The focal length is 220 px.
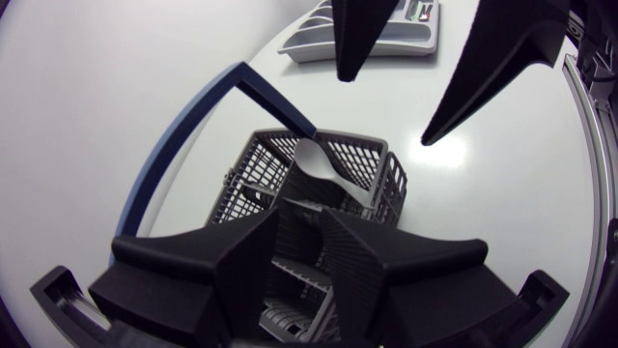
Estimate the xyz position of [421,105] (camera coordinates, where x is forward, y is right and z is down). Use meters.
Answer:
(0.274, 0.175, -0.075)

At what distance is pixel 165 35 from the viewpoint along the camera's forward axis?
0.487 meters

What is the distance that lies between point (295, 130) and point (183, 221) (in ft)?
1.315

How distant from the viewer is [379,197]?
142mm

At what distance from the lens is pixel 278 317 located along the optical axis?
0.469ft

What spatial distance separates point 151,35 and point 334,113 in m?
0.574

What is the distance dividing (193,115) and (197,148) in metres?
0.527

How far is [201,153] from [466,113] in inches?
22.86

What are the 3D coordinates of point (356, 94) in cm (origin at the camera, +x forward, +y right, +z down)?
(35.3, 9.7, -10.8)

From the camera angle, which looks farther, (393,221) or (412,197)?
(412,197)

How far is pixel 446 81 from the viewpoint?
0.875ft

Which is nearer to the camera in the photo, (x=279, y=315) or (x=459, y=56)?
(x=279, y=315)

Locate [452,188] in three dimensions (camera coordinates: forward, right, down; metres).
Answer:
(0.201, 0.171, 0.035)

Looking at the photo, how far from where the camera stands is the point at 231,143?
482mm

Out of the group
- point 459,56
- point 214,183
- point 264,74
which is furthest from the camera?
point 264,74

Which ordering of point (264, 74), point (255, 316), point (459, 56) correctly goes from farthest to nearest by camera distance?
1. point (264, 74)
2. point (459, 56)
3. point (255, 316)

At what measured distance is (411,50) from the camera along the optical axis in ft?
0.989

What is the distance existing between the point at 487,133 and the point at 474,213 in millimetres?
105

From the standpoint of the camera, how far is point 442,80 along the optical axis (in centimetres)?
27.2

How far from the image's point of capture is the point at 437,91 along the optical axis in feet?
0.882

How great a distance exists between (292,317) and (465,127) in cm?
28.9

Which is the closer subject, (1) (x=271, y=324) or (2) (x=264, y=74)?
(1) (x=271, y=324)

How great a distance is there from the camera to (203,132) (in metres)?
0.603
